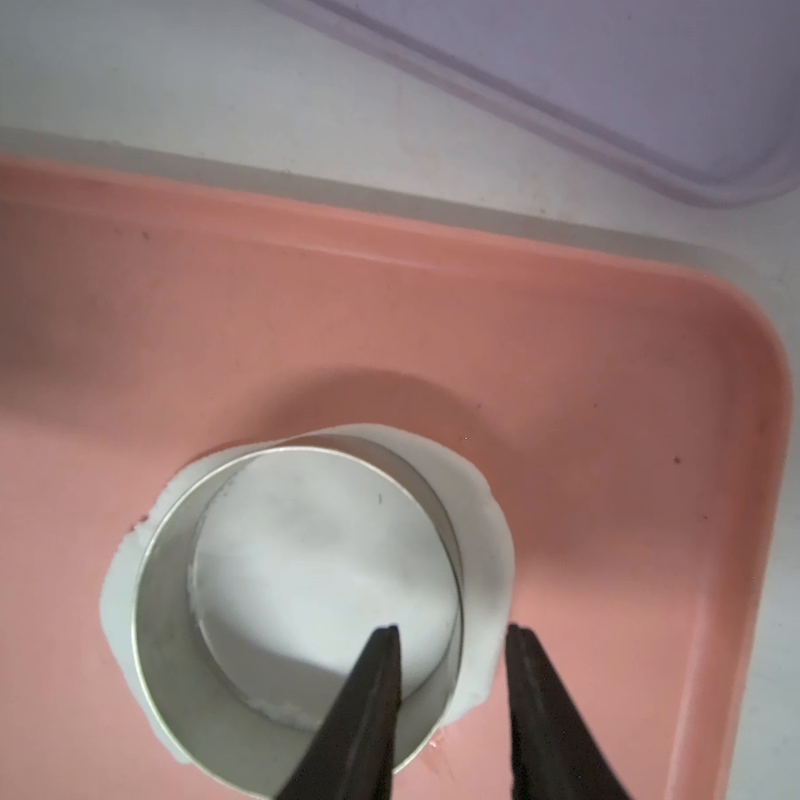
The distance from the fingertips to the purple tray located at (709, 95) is 16 cm.
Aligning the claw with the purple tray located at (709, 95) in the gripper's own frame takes 8 cm to the right and 10 cm up.
